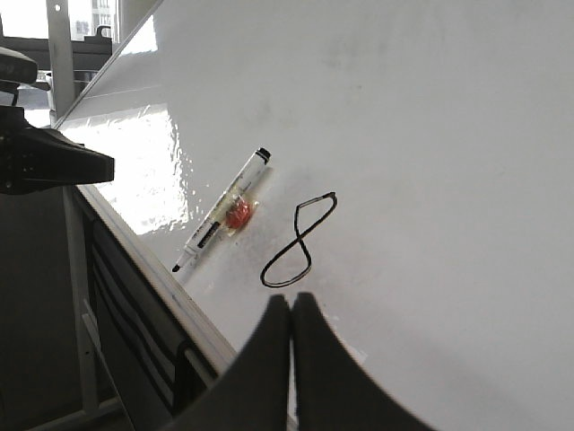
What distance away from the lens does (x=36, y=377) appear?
3.803ft

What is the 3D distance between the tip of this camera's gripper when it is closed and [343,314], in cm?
18.8

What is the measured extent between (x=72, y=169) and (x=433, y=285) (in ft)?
0.973

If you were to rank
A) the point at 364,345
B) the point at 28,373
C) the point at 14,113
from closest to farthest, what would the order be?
the point at 364,345 < the point at 14,113 < the point at 28,373

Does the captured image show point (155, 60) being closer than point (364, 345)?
No

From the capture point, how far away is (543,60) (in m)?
0.301

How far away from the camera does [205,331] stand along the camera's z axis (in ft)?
1.182

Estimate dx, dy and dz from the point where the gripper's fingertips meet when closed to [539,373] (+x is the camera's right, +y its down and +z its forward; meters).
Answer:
(0.121, 0.050, 0.098)

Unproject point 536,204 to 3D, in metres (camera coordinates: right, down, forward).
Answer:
(0.143, -0.001, 0.257)

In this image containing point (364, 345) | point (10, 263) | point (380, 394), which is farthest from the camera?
point (10, 263)

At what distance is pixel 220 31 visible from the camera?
25.58 inches

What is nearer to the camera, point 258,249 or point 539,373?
point 539,373

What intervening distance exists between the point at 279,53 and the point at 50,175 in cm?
28.5

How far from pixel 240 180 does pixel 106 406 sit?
3.891 feet

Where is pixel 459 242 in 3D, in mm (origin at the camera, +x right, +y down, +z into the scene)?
(105, 23, 274)

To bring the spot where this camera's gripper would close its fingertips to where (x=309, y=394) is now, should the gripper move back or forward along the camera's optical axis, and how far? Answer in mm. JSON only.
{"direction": "back", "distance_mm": 49}

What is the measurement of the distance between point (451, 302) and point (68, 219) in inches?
40.02

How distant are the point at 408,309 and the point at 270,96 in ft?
0.973

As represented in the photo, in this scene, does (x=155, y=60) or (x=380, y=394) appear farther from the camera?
(x=155, y=60)

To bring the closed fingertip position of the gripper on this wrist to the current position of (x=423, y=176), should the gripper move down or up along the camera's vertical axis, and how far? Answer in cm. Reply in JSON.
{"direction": "up", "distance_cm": 5.3}

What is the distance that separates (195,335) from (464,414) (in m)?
0.215

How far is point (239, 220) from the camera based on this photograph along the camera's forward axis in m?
0.400

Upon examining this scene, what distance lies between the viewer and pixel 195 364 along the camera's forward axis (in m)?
0.375

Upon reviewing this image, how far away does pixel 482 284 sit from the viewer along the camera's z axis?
9.96 inches

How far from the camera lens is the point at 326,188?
14.42 inches

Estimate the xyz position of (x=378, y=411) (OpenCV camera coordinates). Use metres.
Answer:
(0.013, 0.029, 0.063)

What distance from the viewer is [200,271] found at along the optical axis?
1.335ft
